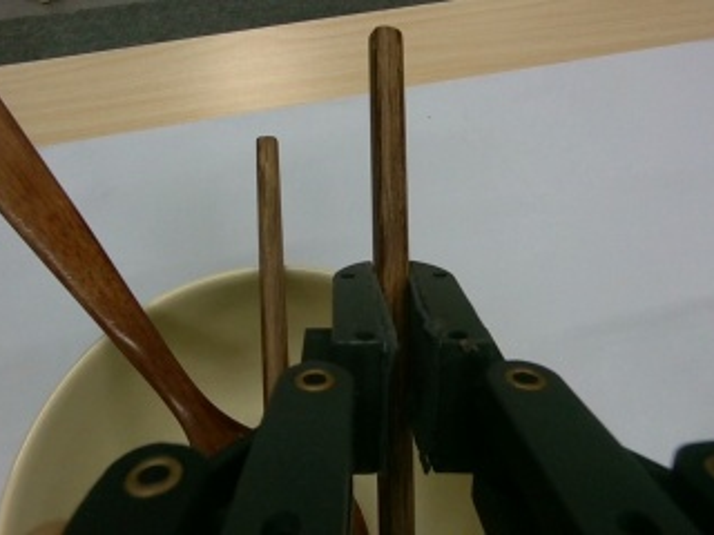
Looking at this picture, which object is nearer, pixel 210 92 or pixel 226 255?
pixel 226 255

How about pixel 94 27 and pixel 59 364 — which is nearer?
pixel 59 364

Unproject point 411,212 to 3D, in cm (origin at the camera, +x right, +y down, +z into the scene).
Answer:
(2.6, -2.6, 23.2)

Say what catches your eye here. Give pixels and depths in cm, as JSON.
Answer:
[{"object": "wooden spoon", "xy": [45, 224], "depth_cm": 11.5}, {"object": "bowl", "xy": [213, 328], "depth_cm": 14.2}]

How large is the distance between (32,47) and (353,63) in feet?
4.36

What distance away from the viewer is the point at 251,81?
0.29m

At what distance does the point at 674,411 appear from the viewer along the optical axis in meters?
0.19

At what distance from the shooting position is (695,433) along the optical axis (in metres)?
0.19

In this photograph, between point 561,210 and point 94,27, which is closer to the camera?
point 561,210

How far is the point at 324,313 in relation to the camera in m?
0.13

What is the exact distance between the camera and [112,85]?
0.29 metres

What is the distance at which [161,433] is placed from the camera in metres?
0.14

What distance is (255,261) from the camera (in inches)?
8.48

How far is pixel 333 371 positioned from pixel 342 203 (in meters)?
0.17

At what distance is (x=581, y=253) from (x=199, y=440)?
0.19 meters

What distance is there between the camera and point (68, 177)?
233 mm

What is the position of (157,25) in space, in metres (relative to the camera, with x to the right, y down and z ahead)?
(-0.544, -0.660, 1.302)

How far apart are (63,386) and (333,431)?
0.301ft
